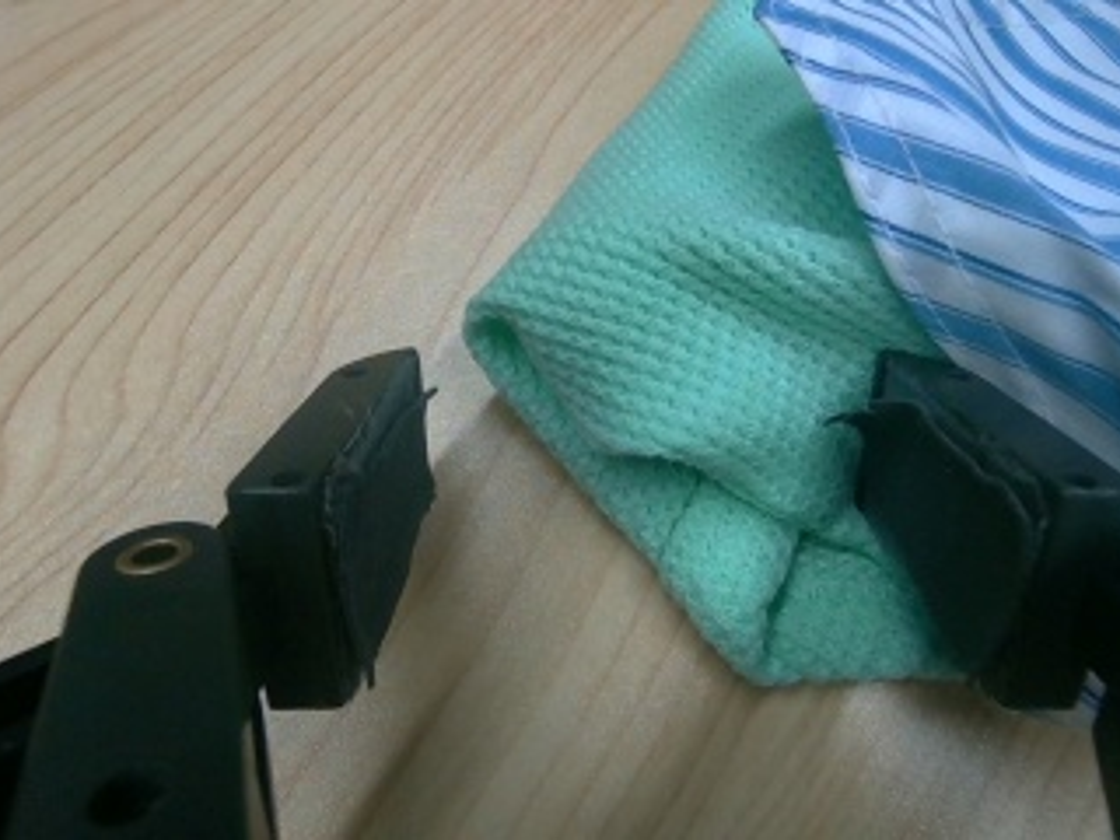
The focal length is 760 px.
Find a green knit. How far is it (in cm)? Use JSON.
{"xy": [691, 351], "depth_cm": 8.6}
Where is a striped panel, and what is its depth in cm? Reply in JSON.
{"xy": [1114, 211], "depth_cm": 11.0}
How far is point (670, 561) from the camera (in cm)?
9.7
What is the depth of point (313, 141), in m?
0.134
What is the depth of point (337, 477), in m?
0.068
